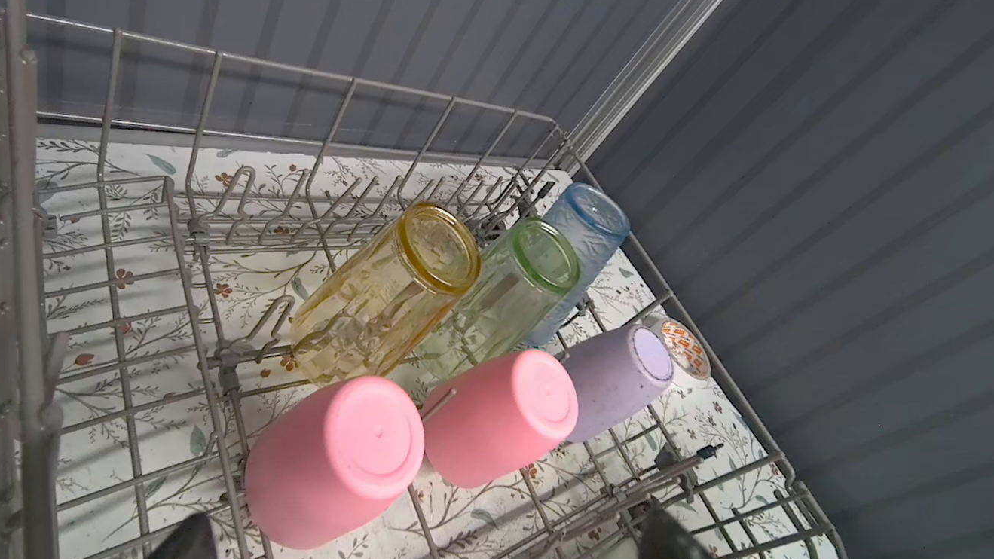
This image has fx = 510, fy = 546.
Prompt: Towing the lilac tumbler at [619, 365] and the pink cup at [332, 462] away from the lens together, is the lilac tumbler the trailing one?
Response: No.

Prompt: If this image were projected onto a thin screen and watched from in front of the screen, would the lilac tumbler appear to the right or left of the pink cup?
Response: Right.

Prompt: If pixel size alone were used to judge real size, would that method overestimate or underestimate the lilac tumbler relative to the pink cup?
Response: Underestimate.

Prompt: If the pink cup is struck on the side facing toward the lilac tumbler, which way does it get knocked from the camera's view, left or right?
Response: Left.

